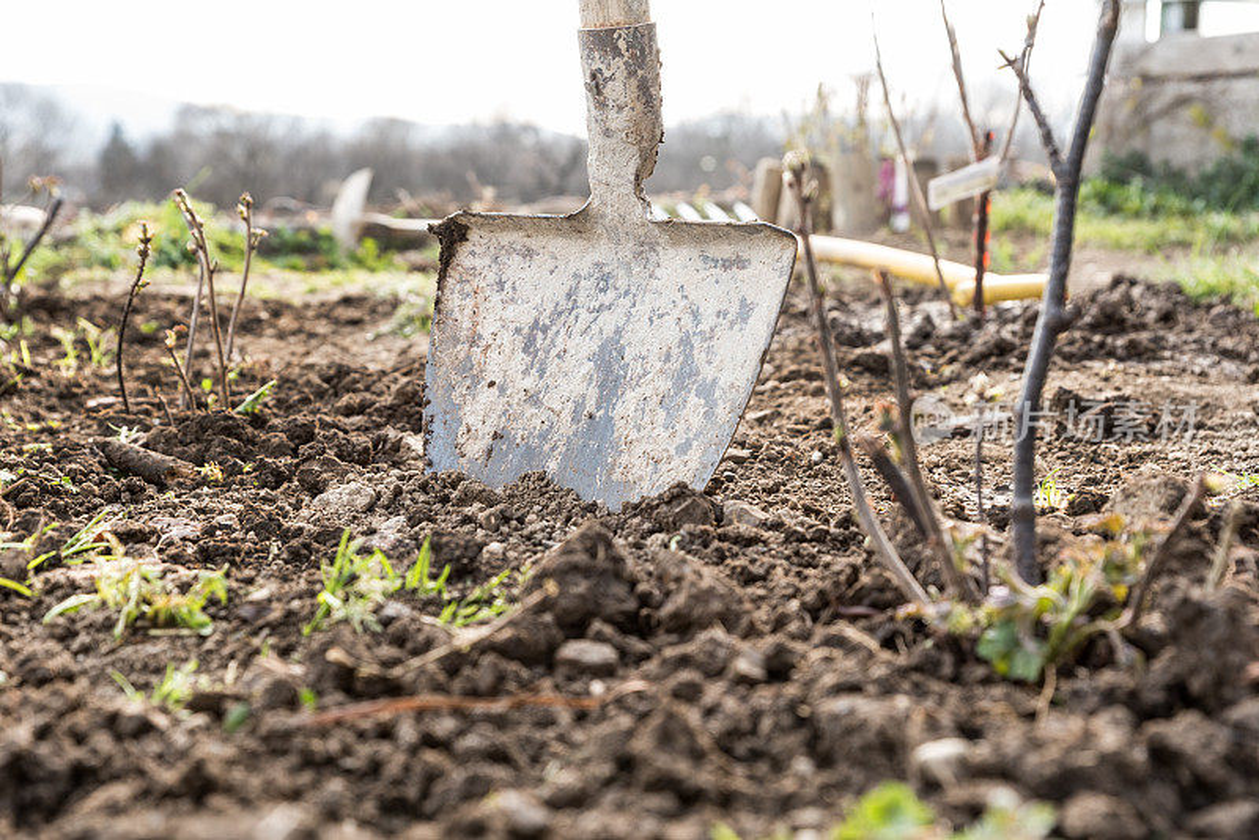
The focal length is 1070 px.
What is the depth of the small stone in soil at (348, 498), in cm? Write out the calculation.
Edge pixels: (315, 498), (376, 500)
Real size: about 13.2 cm
Size in the image = sqrt((376 - 315)^2 + (500 - 498)^2) = 61 px
Depth = focal length * real size / size in the image = 1070 * 13.2 / 61 = 231.5 cm
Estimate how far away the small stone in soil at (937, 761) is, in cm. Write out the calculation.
Edge pixels: (911, 753), (968, 753)
Real size: about 6.5 cm
Size in the image = 968 - 911 = 57 px
Depth = focal length * real size / size in the image = 1070 * 6.5 / 57 = 122.0 cm
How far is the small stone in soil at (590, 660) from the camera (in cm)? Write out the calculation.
Edge pixels: (556, 651), (619, 662)
Real size: about 9.2 cm
Size in the image = sqrt((619 - 556)^2 + (662 - 651)^2) = 64 px
Depth = focal length * real size / size in the image = 1070 * 9.2 / 64 = 153.8 cm
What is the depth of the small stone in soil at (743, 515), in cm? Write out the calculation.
Edge pixels: (722, 513), (769, 516)
Real size: about 9.4 cm
Size in the image = sqrt((769 - 722)^2 + (516 - 513)^2) = 47 px
Depth = focal length * real size / size in the image = 1070 * 9.4 / 47 = 214.0 cm
